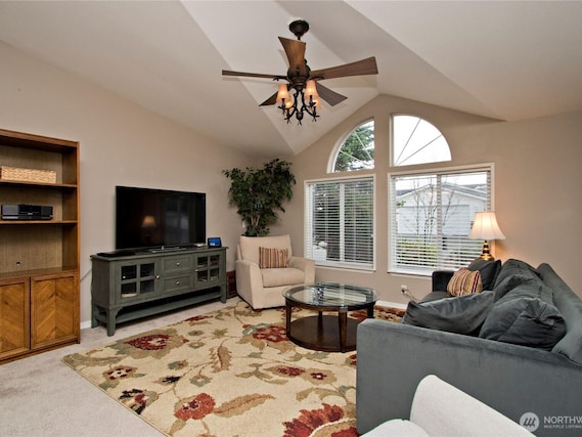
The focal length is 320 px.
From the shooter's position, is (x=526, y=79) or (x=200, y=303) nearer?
(x=526, y=79)

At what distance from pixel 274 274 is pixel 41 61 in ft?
11.4

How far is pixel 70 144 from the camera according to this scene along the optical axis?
3.14 metres

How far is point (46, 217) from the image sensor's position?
3.08 metres

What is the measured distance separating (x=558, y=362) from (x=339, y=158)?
414cm

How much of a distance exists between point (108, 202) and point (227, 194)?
192 cm

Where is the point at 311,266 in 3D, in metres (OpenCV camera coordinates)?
(0.29, 0.69, 4.65)

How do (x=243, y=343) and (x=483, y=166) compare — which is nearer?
(x=243, y=343)

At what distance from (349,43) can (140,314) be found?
360 centimetres

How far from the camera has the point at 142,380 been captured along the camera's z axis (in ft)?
7.96

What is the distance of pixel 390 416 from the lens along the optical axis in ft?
5.44

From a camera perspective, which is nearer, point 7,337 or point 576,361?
point 576,361

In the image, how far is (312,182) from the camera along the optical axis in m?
5.33

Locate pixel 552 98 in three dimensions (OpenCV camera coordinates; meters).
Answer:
(2.48, -1.14, 3.12)

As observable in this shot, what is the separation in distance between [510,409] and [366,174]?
365 cm

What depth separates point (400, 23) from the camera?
2.46m

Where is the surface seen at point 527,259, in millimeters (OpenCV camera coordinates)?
(2623, 455, 3648)

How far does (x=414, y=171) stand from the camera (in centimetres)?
434

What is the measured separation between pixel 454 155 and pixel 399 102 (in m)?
1.03

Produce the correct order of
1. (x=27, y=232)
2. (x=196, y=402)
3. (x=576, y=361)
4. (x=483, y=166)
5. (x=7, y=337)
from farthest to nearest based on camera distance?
1. (x=483, y=166)
2. (x=27, y=232)
3. (x=7, y=337)
4. (x=196, y=402)
5. (x=576, y=361)

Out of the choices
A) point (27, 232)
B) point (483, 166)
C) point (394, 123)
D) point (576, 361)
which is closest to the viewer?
point (576, 361)

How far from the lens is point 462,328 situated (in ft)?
5.50

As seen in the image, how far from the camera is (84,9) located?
264 centimetres
